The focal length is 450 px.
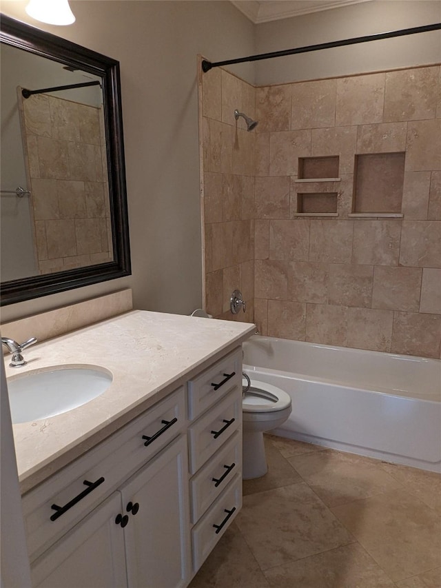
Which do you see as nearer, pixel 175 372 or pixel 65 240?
pixel 175 372

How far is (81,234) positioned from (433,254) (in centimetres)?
227

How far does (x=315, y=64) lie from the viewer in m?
3.04

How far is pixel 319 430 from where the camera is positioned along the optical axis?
2607 millimetres

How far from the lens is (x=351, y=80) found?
9.67 feet

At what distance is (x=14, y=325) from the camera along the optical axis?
151cm

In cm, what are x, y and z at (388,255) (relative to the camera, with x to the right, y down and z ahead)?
(116, -26, 306)

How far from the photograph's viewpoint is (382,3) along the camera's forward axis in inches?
111

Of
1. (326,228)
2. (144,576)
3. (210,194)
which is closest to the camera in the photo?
(144,576)

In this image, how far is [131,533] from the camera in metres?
1.17

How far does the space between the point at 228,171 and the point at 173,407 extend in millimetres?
1982

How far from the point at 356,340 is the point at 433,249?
0.82 m

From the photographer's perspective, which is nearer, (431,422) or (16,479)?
(16,479)

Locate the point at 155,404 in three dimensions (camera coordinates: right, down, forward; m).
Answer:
(-0.18, 0.30, 1.22)

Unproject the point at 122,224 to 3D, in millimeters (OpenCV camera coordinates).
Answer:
(-433, -309, 1982)

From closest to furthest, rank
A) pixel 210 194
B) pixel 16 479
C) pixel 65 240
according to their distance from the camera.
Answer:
1. pixel 16 479
2. pixel 65 240
3. pixel 210 194

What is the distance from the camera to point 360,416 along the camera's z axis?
249 centimetres

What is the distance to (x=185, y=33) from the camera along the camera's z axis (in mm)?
2320

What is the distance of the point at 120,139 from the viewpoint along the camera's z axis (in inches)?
75.1

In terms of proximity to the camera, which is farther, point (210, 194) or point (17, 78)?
point (210, 194)

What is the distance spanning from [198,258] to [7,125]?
1.38 metres

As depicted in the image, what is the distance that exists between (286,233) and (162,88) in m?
1.50

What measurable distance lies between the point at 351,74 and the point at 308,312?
166 cm
